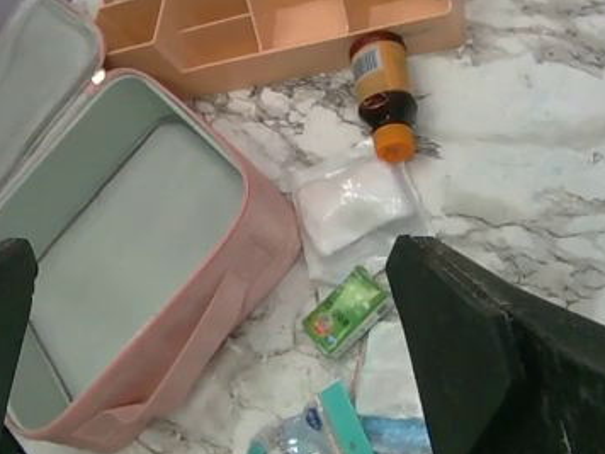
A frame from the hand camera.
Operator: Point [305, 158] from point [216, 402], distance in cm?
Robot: 20.1 cm
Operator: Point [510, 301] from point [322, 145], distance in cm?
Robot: 45.0 cm
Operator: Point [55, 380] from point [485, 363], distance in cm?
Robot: 52.7 cm
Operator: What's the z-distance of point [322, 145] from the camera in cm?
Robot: 54.8 cm
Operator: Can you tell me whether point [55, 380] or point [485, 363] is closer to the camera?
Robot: point [485, 363]
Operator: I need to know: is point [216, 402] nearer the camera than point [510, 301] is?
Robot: no
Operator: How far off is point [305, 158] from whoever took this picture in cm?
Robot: 55.0 cm
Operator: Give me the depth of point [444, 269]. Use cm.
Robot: 12.1 cm
